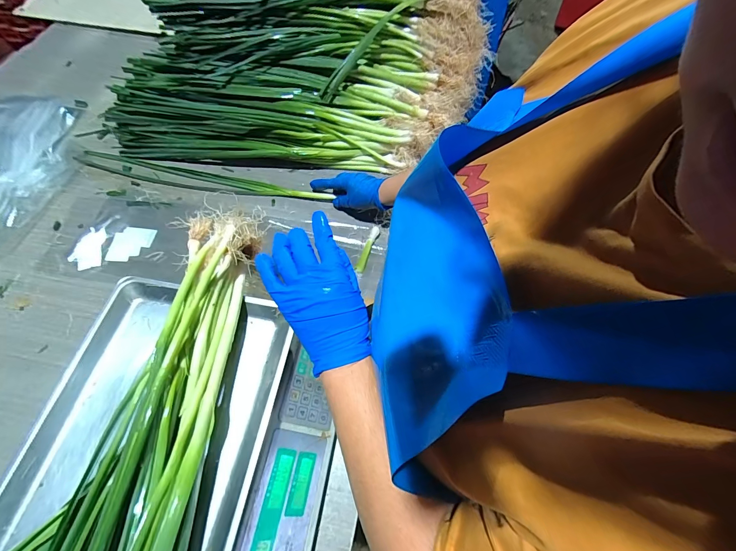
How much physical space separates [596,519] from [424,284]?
162mm

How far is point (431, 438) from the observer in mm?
199

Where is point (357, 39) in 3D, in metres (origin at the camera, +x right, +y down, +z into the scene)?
(-0.022, -0.514, 0.705)

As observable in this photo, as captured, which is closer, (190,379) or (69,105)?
(190,379)

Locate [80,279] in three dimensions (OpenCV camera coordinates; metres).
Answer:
(-0.511, 0.007, 0.576)

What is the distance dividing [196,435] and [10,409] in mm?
383

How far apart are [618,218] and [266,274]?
0.276 m

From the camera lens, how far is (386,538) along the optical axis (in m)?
0.246

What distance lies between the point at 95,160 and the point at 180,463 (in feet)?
2.287

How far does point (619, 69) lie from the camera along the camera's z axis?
17.8 centimetres

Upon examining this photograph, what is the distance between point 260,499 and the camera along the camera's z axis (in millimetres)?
366

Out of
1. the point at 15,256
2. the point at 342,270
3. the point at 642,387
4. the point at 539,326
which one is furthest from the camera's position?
the point at 15,256

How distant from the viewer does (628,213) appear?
164mm

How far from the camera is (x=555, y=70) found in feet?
0.757

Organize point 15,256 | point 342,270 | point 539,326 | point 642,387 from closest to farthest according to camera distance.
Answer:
1. point 642,387
2. point 539,326
3. point 342,270
4. point 15,256

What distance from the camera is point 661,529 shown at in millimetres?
117

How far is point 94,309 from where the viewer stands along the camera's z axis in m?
0.550

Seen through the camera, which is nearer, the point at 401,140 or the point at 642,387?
the point at 642,387

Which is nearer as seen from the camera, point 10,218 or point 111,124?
point 10,218

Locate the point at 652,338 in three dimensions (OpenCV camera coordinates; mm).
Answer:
(118, 26, 135)

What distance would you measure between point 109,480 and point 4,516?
0.123m

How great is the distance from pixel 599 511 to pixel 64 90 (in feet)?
4.280

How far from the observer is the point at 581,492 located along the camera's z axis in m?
0.138
